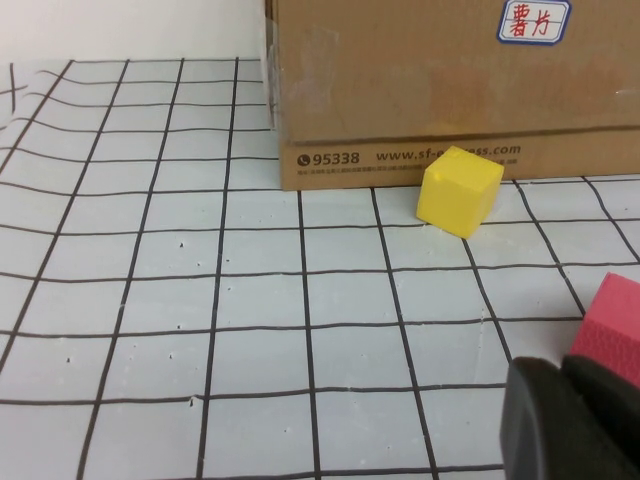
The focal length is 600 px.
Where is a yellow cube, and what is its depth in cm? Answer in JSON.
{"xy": [461, 184], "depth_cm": 34.9}
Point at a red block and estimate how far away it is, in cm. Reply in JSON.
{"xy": [607, 339], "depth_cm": 27.2}
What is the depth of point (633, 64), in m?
0.359
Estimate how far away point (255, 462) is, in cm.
25.6
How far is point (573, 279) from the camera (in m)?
0.344
